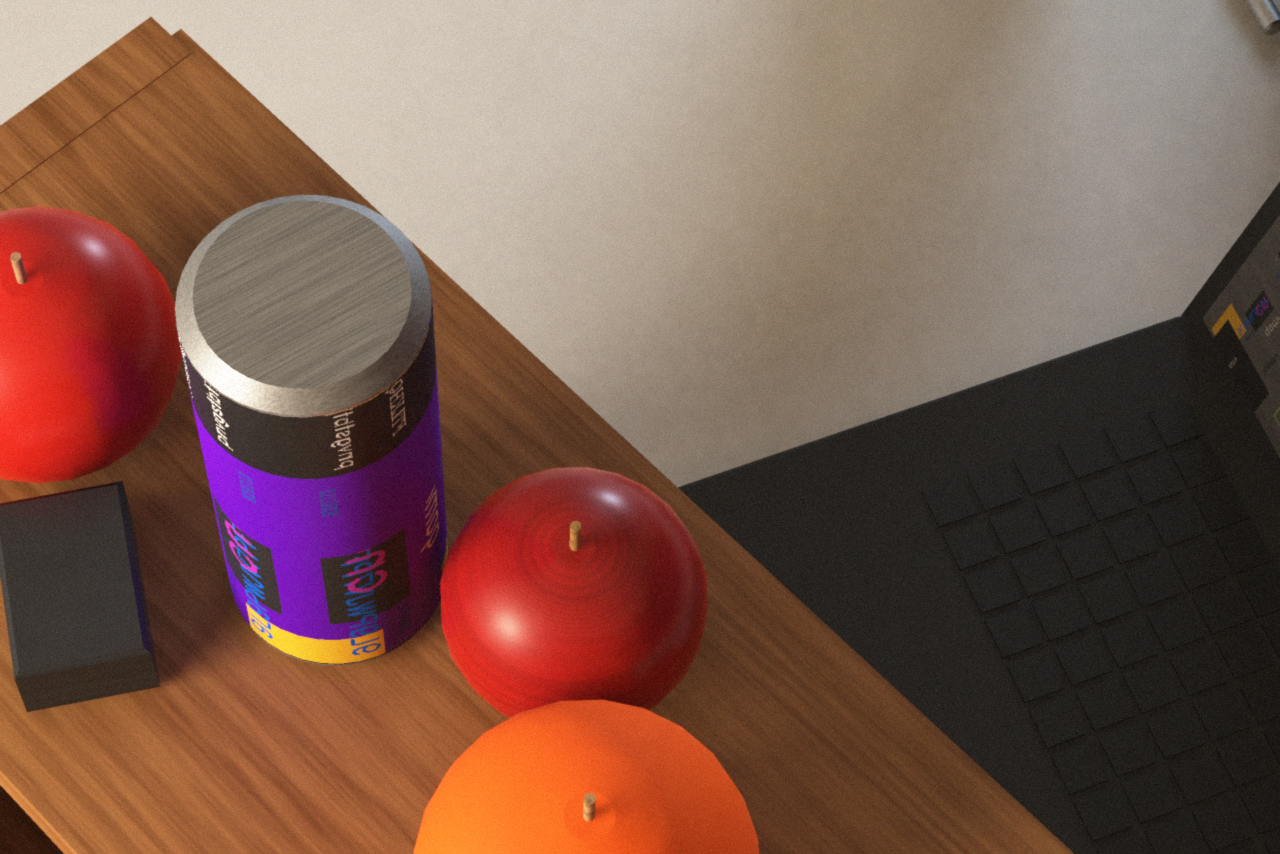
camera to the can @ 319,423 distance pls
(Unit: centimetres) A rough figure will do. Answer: 63cm
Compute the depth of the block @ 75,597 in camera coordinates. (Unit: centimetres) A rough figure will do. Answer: 72cm
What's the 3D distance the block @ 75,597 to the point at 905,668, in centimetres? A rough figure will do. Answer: 46cm
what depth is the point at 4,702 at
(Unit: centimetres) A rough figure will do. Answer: 73cm
